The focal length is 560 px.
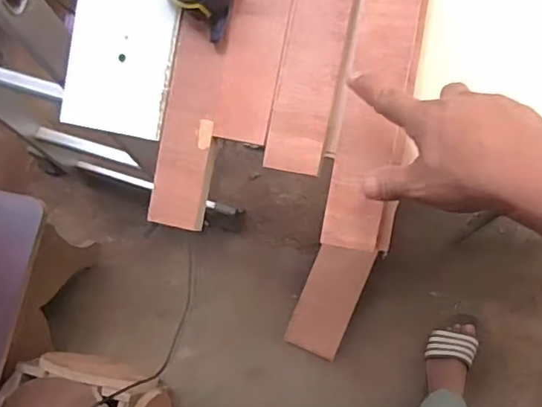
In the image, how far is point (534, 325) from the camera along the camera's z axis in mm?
1239

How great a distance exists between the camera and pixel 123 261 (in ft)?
4.99

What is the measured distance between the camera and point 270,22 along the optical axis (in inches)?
21.68

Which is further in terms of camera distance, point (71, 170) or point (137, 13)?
point (71, 170)

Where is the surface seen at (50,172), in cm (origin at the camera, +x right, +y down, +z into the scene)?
(-59.6, -7.6, 158.1)

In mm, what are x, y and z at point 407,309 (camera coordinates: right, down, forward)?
(332, 259, 1315)

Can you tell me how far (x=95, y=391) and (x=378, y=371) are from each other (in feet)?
2.16

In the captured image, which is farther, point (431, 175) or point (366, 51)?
point (366, 51)

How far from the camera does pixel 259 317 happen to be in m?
1.36

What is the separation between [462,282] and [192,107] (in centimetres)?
93.9

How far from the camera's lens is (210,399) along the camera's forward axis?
4.524ft

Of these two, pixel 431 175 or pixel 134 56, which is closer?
pixel 431 175

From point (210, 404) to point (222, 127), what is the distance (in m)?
1.01

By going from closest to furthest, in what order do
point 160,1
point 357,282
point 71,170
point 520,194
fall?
point 520,194 < point 160,1 < point 357,282 < point 71,170

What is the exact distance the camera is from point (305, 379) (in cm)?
135.0

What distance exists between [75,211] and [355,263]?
0.80m

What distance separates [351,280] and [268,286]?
201 millimetres

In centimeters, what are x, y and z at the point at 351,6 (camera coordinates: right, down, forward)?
(7.5, -17.7, 53.0)

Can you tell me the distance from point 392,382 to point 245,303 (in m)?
0.41

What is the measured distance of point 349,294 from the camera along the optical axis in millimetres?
1336

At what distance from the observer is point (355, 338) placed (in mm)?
1347

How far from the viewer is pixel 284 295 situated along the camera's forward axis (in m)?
1.34

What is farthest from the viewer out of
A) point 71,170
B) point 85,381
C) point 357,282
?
point 71,170
